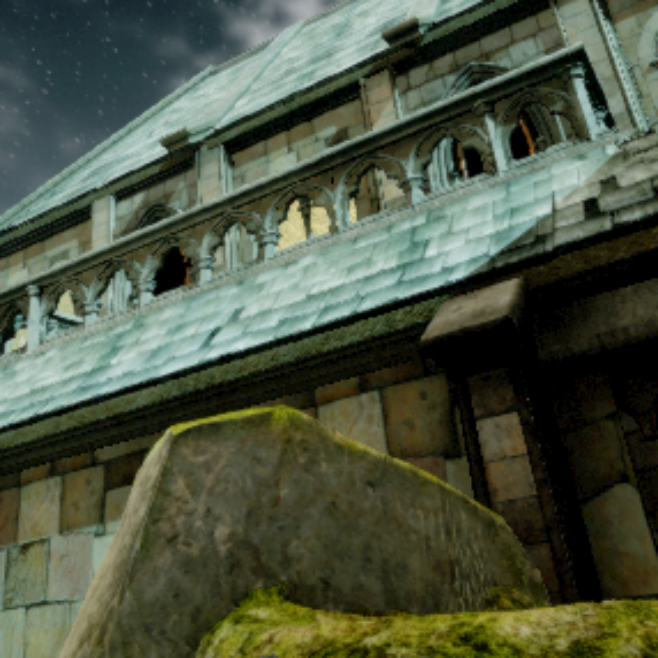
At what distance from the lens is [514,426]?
5220mm

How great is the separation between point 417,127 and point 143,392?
4.08 meters

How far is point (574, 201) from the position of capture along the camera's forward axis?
619 cm

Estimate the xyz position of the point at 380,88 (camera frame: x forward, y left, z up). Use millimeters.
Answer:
(11260, -819, 3838)

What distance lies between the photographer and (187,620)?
391cm

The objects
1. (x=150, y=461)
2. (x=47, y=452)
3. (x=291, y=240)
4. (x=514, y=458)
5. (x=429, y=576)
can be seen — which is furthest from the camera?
(x=291, y=240)

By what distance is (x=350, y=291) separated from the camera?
6.95 meters

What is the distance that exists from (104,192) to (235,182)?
3066 millimetres

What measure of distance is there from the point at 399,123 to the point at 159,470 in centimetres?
517

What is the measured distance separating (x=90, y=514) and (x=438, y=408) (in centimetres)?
400

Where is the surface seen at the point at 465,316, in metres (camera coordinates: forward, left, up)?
(5.40, -1.01, 0.12)

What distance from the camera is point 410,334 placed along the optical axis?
6.25m

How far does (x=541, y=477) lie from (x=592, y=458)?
73 cm

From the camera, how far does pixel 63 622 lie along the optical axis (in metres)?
7.86

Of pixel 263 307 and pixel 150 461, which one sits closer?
pixel 150 461

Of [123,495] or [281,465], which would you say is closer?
[281,465]

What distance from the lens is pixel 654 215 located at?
5272 millimetres

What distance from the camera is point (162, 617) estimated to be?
3.93 meters

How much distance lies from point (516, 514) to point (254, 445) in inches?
76.0

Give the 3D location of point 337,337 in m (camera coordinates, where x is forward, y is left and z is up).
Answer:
(6.54, -0.08, -0.04)

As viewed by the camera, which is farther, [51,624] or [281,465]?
[51,624]

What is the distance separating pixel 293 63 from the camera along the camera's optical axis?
14747 millimetres

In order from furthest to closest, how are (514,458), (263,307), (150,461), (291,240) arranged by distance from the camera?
(291,240) → (263,307) → (514,458) → (150,461)
